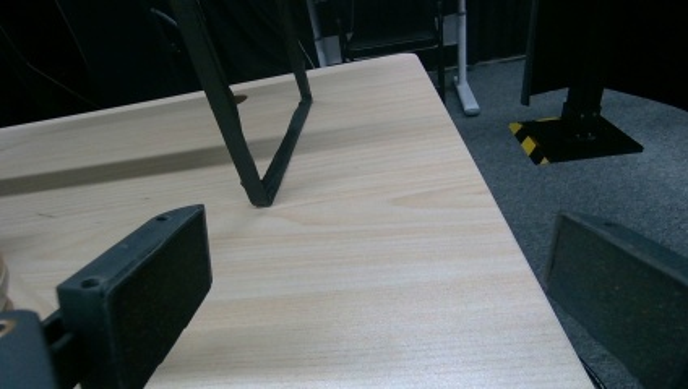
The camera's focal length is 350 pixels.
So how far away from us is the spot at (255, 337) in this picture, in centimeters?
Approximately 15.4 centimeters.

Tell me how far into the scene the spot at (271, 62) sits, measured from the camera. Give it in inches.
87.3 inches.

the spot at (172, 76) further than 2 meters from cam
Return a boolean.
false

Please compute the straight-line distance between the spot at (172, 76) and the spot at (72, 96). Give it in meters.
0.416 meters or so.

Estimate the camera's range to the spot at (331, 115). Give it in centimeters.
35.1 centimeters from the camera.

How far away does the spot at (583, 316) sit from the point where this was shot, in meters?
0.081 meters from the camera.

